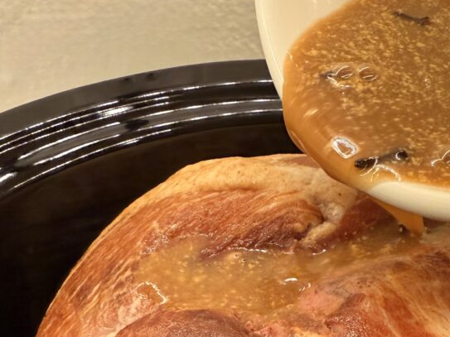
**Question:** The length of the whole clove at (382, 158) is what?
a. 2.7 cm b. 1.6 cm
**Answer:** b

